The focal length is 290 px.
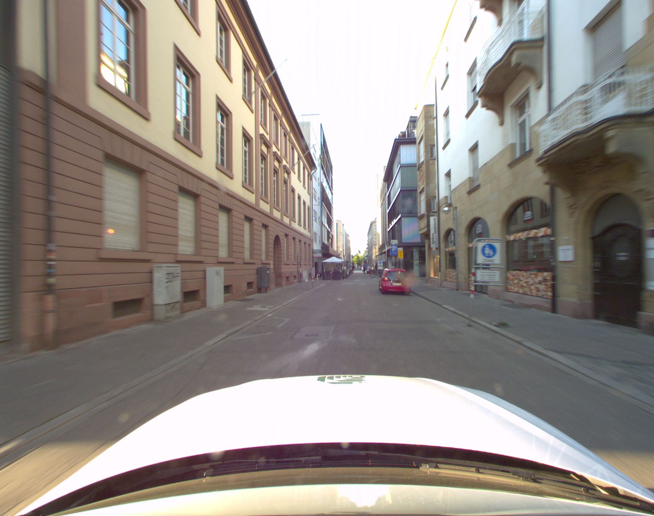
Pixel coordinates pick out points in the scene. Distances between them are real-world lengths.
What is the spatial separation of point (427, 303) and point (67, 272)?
1169 centimetres

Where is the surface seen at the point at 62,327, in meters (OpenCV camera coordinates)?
(-4.98, 1.29, 5.70)

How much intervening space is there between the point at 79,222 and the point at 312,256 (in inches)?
1173

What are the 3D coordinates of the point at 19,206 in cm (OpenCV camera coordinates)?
(-524, -86, 523)

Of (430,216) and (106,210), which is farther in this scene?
(430,216)

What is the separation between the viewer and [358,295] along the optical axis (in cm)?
1591

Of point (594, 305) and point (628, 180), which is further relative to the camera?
point (594, 305)

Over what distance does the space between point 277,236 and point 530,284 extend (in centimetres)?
1545

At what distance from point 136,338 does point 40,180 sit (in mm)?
3370

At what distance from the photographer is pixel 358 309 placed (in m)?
10.6

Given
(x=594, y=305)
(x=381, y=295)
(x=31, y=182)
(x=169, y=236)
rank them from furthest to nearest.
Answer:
(x=381, y=295) → (x=169, y=236) → (x=594, y=305) → (x=31, y=182)

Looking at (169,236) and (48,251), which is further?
(169,236)

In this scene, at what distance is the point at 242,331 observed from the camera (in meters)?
7.70

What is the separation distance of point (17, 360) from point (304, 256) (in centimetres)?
2737

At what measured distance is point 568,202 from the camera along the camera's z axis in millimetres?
7609

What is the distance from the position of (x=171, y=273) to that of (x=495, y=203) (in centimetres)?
1214

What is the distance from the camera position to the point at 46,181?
538 centimetres

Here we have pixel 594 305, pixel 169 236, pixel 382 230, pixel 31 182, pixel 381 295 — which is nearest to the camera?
pixel 31 182

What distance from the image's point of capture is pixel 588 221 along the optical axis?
7.29 meters

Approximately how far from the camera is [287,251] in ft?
79.4

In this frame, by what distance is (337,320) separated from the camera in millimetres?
8629

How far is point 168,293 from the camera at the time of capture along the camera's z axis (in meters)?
8.26

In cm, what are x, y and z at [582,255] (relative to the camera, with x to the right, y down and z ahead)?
(661, -6, 735)
